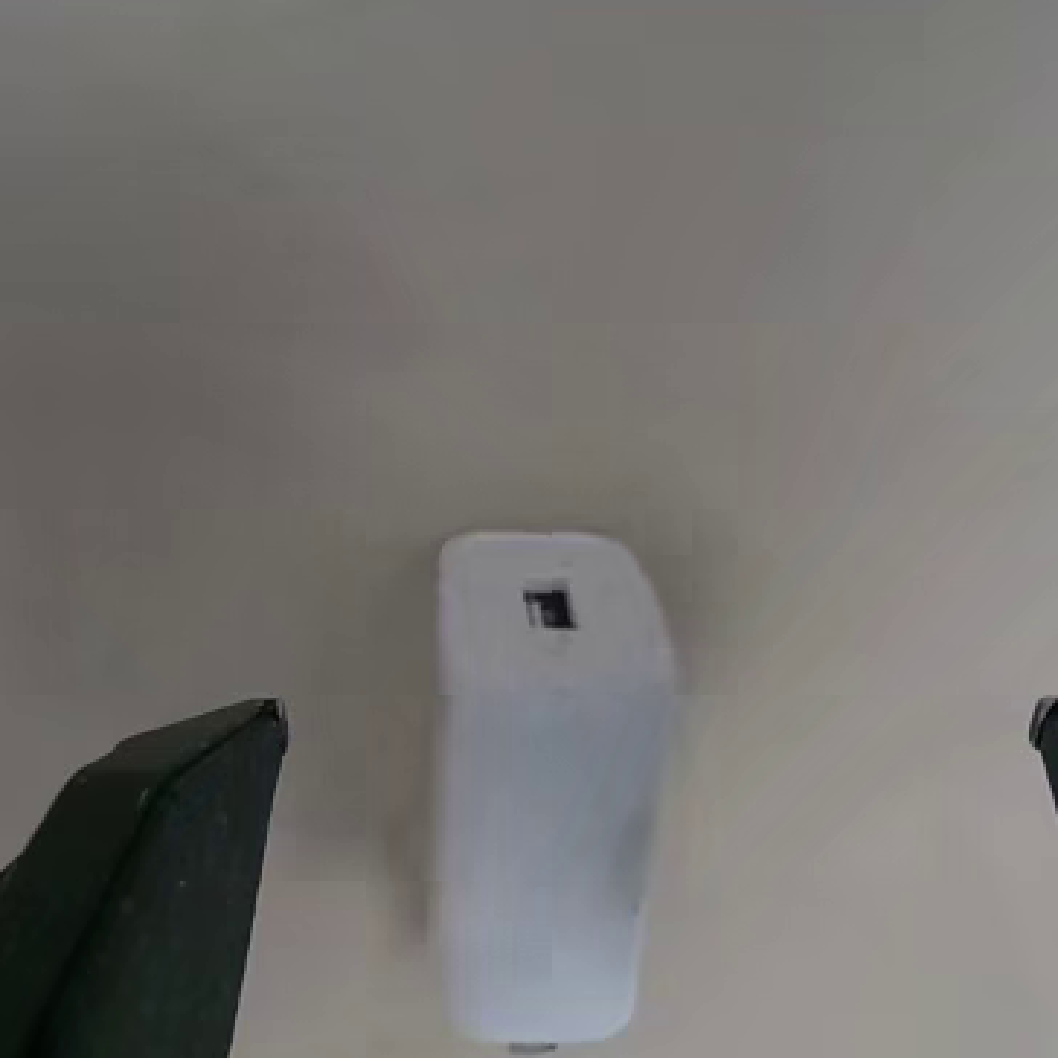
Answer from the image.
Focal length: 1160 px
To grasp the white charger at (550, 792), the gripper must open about 21 millimetres.
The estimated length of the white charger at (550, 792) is 56 millimetres.
